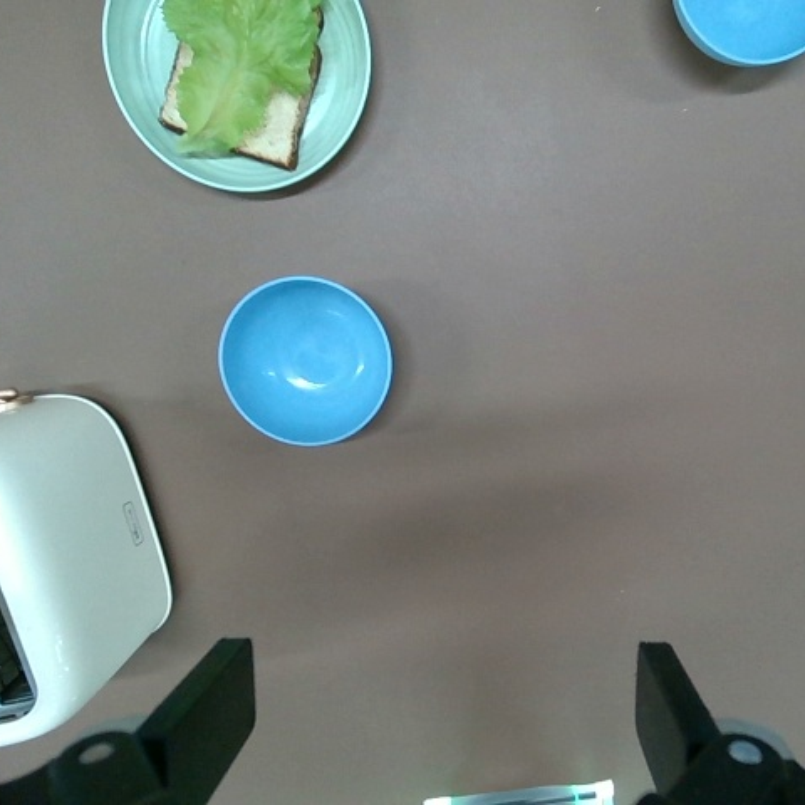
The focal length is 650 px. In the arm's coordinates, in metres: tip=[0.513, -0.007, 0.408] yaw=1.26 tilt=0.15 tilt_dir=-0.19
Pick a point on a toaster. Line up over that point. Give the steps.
Toaster: at (57, 571)
Going straight down, the gripper lands at: (468, 369)
Offset right in the picture ≈ -0.281 m
Offset up in the picture ≈ -0.106 m
Picture right, in the arm's axes = (cos(yaw), sin(yaw)) = (cos(1.26), sin(1.26)) = (0.306, 0.952)
Picture up, in the arm's axes = (-sin(yaw), cos(yaw)) = (-0.952, 0.306)
Move = offset right × picture right + offset up × picture up = -0.281 × (0.306, 0.952) + (-0.106) × (-0.952, 0.306) = (0.015, -0.300) m
New position = tip + move = (0.513, -0.007) + (0.015, -0.300) = (0.528, -0.307) m
Distance to move = √(0.015² + (-0.300)²) = 0.300 m
Already lined up (within 0.02 m)? 0.300 ≥ 0.02, so no
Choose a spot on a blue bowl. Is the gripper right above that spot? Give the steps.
Blue bowl: at (304, 344)
Going straight down, the gripper lands at: (468, 369)
Offset right in the picture ≈ -0.139 m
Offset up in the picture ≈ 0.026 m
Picture right, in the arm's axes = (cos(yaw), sin(yaw)) = (cos(1.26), sin(1.26)) = (0.306, 0.952)
Picture up, in the arm's axes = (-sin(yaw), cos(yaw)) = (-0.952, 0.306)
Move = offset right × picture right + offset up × picture up = -0.139 × (0.306, 0.952) + 0.026 × (-0.952, 0.306) = (-0.067, -0.124) m
New position = tip + move = (0.513, -0.007) + (-0.067, -0.124) = (0.446, -0.131) m
Distance to move = √((-0.067)² + (-0.124)²) = 0.141 m
Lined up (within 0.02 m)? 0.141 ≥ 0.02, so no
